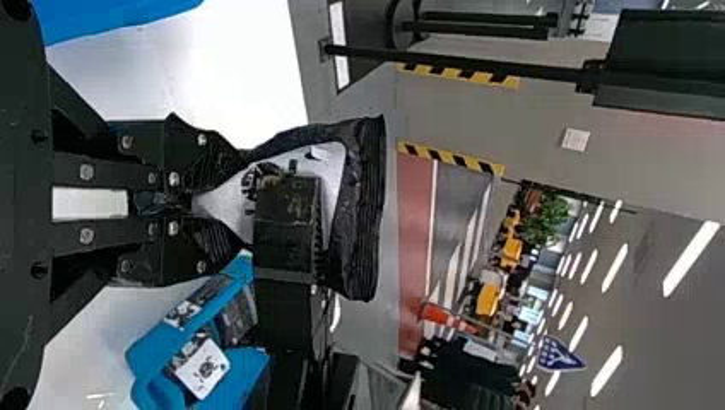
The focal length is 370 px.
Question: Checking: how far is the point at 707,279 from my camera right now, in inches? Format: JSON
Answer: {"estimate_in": 131.9}

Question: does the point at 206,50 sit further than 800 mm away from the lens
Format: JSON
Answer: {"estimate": false}

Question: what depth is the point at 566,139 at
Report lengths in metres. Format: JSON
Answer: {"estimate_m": 2.166}

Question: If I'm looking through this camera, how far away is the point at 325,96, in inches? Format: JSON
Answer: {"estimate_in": 74.7}

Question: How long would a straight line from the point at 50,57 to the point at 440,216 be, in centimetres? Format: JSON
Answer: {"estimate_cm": 431.2}

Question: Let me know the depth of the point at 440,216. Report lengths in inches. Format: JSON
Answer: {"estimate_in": 174.6}

